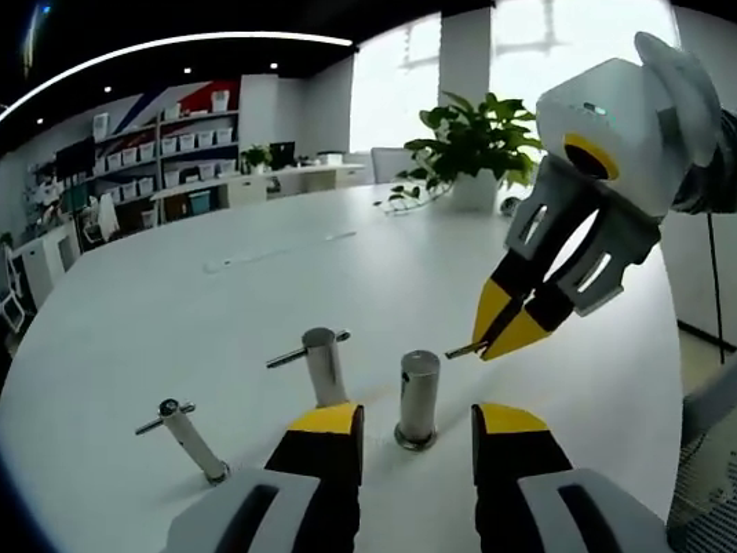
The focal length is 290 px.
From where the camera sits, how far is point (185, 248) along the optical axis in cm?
54.1

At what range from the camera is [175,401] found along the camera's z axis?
111mm

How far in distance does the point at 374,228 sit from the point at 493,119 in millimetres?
492

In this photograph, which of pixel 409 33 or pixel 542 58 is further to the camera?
pixel 409 33

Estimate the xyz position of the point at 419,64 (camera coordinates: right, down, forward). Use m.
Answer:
(0.497, -2.486, 2.719)

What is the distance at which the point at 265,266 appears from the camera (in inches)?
16.96

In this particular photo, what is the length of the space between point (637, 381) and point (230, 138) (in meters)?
5.167

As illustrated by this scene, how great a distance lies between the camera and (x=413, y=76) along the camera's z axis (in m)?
2.840

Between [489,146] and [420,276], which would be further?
[489,146]

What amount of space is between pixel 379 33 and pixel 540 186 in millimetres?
4430

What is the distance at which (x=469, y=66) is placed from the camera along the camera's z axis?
214.6 cm

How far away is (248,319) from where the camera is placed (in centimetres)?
29.6

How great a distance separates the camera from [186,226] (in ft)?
2.421

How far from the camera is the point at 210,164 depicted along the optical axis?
155.18 inches

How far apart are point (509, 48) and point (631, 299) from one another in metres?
2.751

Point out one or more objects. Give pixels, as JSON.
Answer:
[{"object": "thin cotter pin", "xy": [464, 349]}]

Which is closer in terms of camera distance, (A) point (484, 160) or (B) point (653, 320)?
(B) point (653, 320)

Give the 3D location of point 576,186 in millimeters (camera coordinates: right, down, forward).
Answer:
(112, -50, 124)
